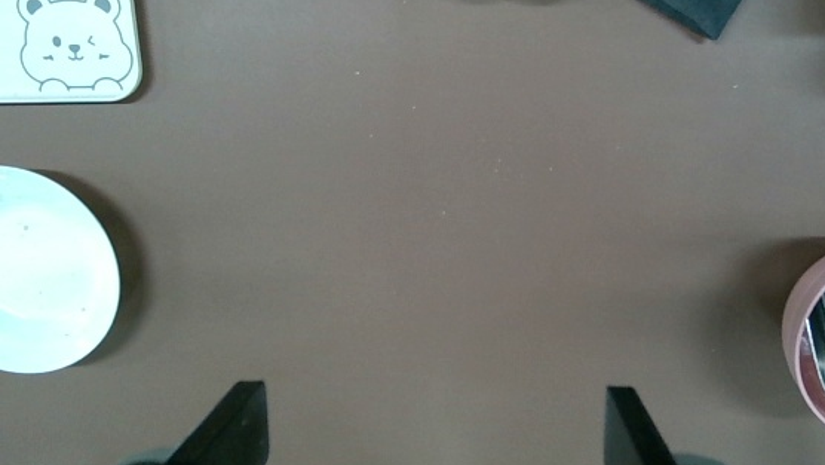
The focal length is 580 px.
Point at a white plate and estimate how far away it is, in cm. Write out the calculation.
Location: (45, 271)
Opposite edges: (60, 184), (60, 369)
Span in the image = 369 − 184 = 185 px
Physical span ≈ 20.1 cm
Distance = focal length × physical span ÷ span in the image = 580 × 20.1 ÷ 185 = 63.0 cm
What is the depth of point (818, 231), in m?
0.584
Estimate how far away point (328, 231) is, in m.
0.604
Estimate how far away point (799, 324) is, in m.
0.519
